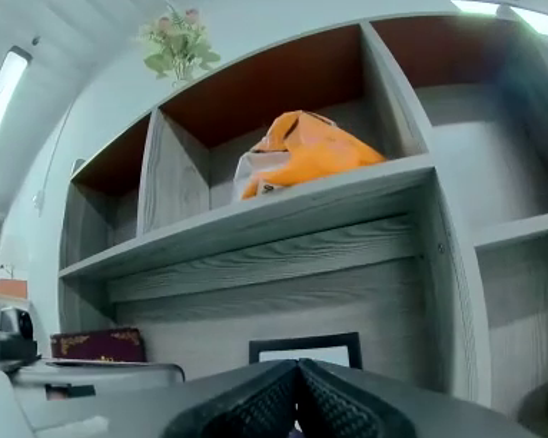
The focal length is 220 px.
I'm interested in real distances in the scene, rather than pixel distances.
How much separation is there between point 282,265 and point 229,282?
0.088 meters

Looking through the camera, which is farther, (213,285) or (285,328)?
(213,285)

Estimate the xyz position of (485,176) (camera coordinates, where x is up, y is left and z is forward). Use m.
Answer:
(0.073, -0.291, 0.223)

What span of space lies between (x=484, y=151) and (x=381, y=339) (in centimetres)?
31.4

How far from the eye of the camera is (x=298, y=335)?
0.868ft

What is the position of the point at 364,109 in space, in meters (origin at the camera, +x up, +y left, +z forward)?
(0.180, -0.139, 0.318)

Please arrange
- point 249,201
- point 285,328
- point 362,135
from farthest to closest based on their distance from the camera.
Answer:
point 362,135, point 285,328, point 249,201

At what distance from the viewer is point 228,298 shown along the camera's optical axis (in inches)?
12.62

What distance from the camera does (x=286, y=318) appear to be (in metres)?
0.278

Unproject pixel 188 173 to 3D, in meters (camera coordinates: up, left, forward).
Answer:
(0.075, 0.140, 0.350)

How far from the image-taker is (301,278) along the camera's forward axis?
11.29 inches

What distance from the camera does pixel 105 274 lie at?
35.6 cm

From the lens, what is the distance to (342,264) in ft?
0.852

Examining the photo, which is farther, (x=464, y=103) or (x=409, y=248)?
(x=464, y=103)

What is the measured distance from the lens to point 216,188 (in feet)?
1.272

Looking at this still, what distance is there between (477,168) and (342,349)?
31.5cm

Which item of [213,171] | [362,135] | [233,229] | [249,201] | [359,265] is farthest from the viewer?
[213,171]

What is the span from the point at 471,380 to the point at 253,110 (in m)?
0.427

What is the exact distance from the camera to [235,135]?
15.65 inches

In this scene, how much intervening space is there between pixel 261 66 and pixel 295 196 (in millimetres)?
216

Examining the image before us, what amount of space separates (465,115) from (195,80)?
0.407m

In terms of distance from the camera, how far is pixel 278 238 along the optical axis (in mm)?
286
